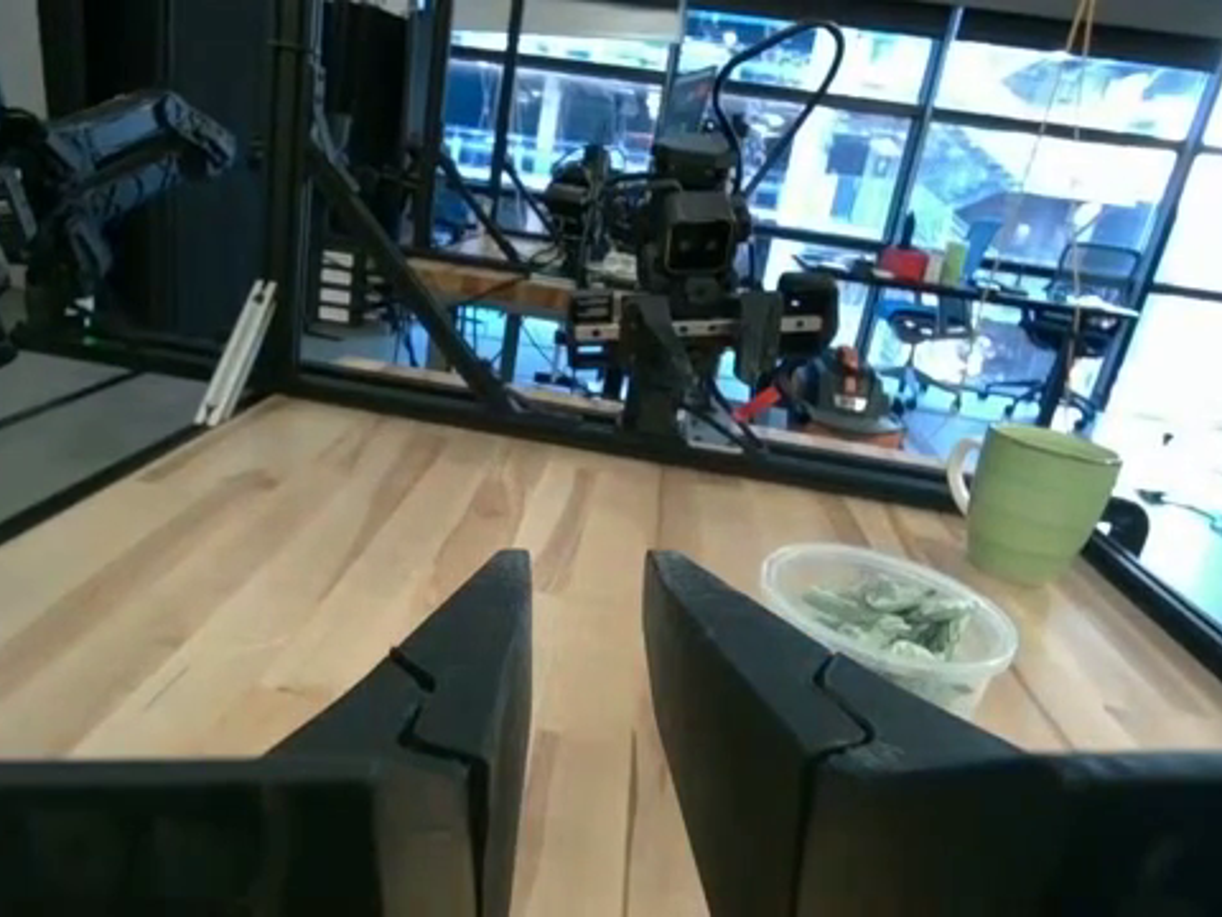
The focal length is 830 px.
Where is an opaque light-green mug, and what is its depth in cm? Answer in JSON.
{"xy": [1032, 505], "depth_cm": 57.9}
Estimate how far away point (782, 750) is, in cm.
6.6
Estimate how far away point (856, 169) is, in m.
4.353
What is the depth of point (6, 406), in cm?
293.0
